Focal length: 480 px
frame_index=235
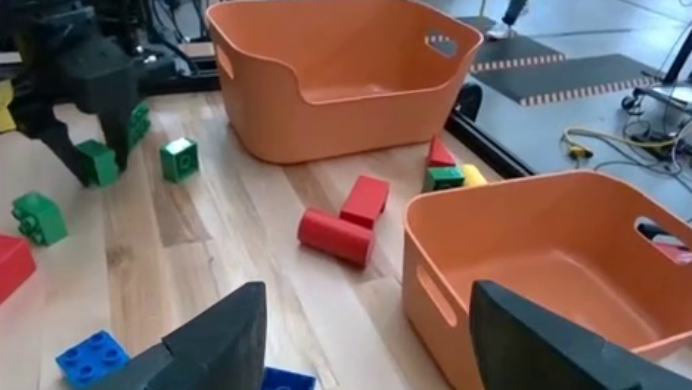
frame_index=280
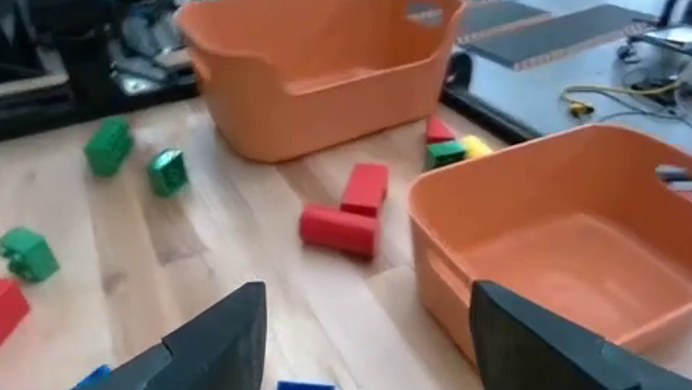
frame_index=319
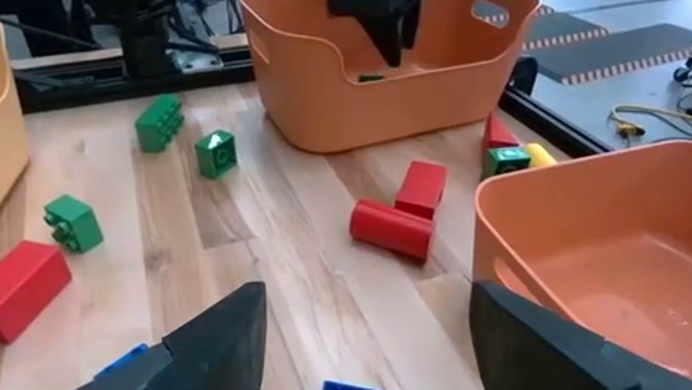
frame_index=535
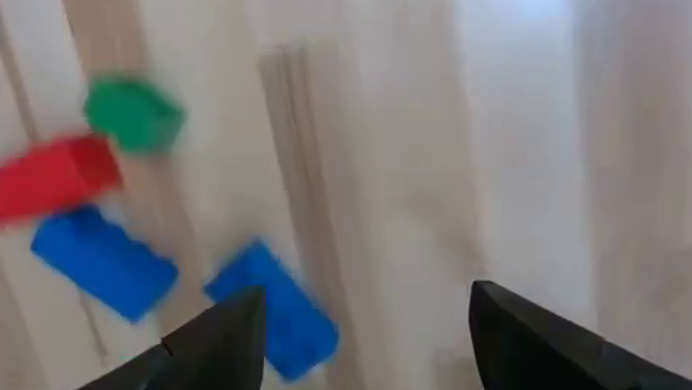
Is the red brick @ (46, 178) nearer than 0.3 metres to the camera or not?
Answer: yes
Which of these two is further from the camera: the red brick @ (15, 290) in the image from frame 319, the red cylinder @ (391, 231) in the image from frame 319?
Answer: The red cylinder is the farther one.
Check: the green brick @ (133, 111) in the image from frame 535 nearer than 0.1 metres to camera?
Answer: no
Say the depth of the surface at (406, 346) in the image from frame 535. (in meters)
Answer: It's about 0.24 metres away.
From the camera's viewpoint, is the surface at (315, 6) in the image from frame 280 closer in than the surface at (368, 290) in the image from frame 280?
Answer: no
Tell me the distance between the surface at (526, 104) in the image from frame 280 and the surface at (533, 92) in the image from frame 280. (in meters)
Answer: Just about 0.17 metres.
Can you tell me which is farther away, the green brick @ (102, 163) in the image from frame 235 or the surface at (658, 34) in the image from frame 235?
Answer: The surface at (658, 34) in the image from frame 235 lies farther out.
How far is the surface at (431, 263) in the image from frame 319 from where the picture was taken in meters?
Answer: 0.35 metres or so.
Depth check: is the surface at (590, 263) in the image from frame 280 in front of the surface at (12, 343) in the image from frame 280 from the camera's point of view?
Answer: no
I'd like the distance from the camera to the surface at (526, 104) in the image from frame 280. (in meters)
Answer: Roughly 2.57 metres.
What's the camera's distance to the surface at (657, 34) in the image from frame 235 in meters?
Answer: Depth: 4.28 metres.
